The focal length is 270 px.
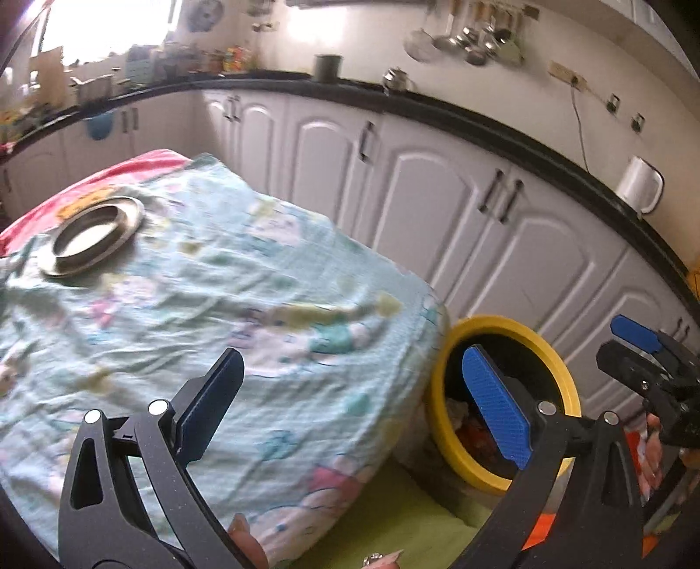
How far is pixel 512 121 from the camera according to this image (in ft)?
2.825

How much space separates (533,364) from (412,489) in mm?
290

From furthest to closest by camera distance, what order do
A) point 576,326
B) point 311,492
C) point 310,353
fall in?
point 576,326 → point 310,353 → point 311,492

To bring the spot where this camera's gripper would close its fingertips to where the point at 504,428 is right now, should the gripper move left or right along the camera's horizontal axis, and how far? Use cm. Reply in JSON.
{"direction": "right", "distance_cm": 5.2}

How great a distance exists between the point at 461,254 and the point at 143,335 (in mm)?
776

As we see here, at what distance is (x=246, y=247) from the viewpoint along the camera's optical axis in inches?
12.37

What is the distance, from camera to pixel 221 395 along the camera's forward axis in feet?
0.276

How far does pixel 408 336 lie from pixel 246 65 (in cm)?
199.9

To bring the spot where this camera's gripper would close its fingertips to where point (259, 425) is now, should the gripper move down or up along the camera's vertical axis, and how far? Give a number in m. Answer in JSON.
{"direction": "down", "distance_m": 0.072}

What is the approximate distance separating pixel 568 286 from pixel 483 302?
284mm

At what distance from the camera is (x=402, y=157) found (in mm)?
716

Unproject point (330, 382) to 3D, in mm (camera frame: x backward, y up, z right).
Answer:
(-209, -85, -16)

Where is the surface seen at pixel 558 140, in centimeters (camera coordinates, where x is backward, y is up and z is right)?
(-76.6, 58.3, 88.5)

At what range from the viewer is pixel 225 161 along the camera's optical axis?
1.234 metres

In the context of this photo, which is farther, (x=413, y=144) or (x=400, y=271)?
(x=413, y=144)

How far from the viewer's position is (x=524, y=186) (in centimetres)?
54.7

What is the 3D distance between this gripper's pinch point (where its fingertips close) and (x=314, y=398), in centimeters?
9.3

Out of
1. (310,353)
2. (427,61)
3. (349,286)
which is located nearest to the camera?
(310,353)

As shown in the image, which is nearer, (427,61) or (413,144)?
(413,144)

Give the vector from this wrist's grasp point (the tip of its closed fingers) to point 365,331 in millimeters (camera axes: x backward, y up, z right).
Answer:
(-126, -16, 16)

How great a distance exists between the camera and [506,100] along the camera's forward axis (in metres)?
0.824

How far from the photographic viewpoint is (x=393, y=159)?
738 millimetres

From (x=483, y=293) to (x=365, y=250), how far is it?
0.572m

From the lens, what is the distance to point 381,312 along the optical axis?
0.280 metres

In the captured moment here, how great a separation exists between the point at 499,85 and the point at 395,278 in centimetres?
112.6

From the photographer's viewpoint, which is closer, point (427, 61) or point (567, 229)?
point (567, 229)

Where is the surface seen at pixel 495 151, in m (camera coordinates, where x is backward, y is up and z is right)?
(-0.547, 0.318, 0.362)
